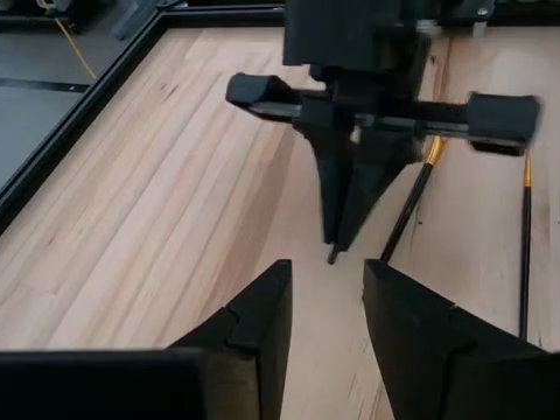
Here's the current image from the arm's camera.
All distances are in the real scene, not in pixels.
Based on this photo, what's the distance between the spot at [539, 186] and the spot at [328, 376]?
21.4 cm.
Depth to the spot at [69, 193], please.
40.0 cm.
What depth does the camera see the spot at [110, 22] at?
254.7 cm.
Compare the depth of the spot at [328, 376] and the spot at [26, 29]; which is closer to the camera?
The spot at [328, 376].
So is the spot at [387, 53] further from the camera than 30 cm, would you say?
No.
